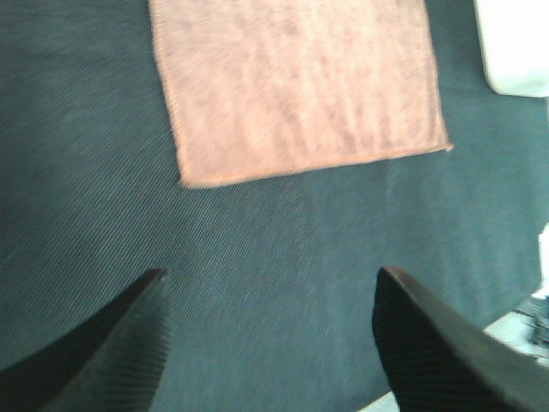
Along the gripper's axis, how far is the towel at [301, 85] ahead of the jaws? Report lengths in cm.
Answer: 25.1 centimetres
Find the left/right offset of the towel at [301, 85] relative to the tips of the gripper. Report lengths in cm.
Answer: 2.7 centimetres to the right
